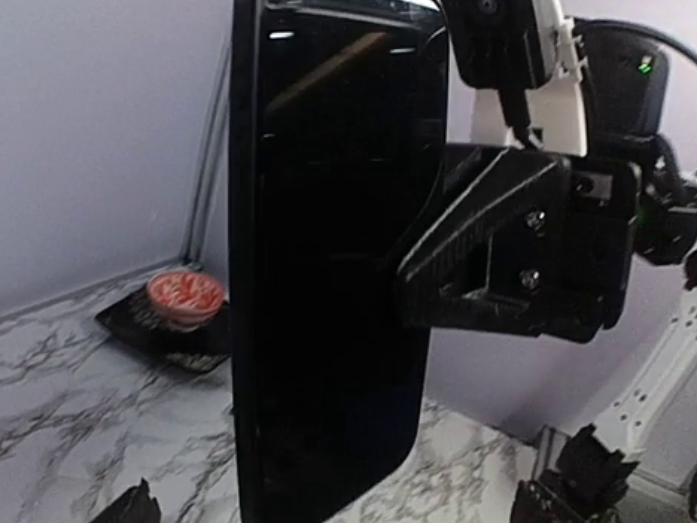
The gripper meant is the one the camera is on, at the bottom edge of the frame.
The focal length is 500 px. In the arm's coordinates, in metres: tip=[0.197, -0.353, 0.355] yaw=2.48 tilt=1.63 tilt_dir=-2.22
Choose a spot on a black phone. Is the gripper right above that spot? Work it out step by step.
Black phone: pixel (341, 46)
Going straight down, the gripper lands: below the image
Error right in the image ≈ -0.022 m
Error up in the image ≈ 0.045 m
Image right, in the arm's axes = (cos(yaw), sin(yaw)) = (cos(2.48), sin(2.48)) = (-0.789, 0.614)
Image up, in the arm's axes = (-sin(yaw), cos(yaw)) = (-0.614, -0.789)
Move = error right × image right + error up × image up = -0.022 × (-0.789, 0.614) + 0.045 × (-0.614, -0.789) = (-0.010, -0.049) m
Target = tip + move = (0.197, -0.353) + (-0.010, -0.049) = (0.187, -0.402) m
Distance to move = √((-0.010)² + (-0.049)²) = 0.050 m
Lined up (within 0.02 m)? 0.050 ≥ 0.02, so no
